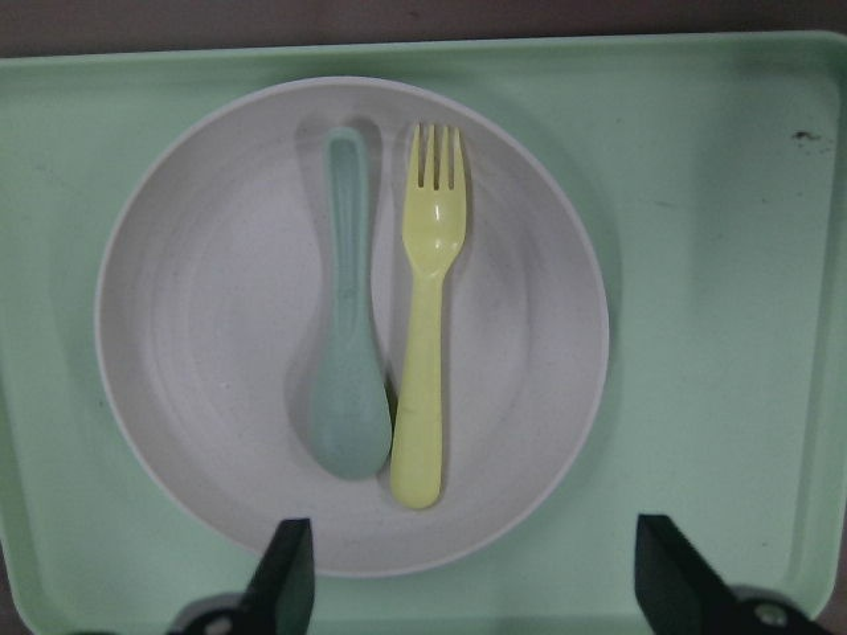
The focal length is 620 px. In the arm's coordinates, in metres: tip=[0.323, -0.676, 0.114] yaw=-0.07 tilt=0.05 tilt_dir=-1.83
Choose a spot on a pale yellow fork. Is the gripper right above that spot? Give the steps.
Pale yellow fork: at (433, 208)
Going straight down, the gripper lands at: (455, 407)
Error right in the picture ≈ -0.008 m
Error up in the picture ≈ 0.087 m
Picture right, in the arm's axes = (cos(yaw), sin(yaw)) = (cos(-0.07), sin(-0.07)) = (0.998, -0.070)
Picture up, in the arm's axes = (-sin(yaw), cos(yaw)) = (0.070, 0.998)
Move = error right * picture right + error up * picture up = -0.008 * (0.998, -0.070) + 0.087 * (0.070, 0.998) = (-0.002, 0.087) m
Goal = tip + move = (0.323, -0.676) + (-0.002, 0.087) = (0.321, -0.589) m
Length of the move = sqrt((-0.002)^2 + 0.087^2) = 0.087 m
Lined up (within 0.02 m)? 0.087 >= 0.02, so no
